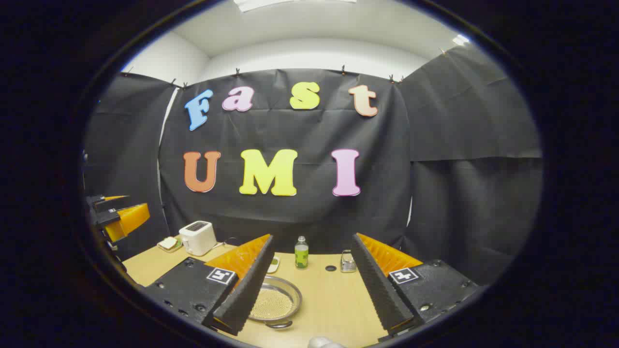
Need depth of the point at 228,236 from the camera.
~84.8cm
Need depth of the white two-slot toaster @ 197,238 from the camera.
~56.3cm
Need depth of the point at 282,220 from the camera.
~88.0cm
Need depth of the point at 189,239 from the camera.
~52.1cm
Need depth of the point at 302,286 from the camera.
~48.0cm
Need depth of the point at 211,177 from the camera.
~82.9cm
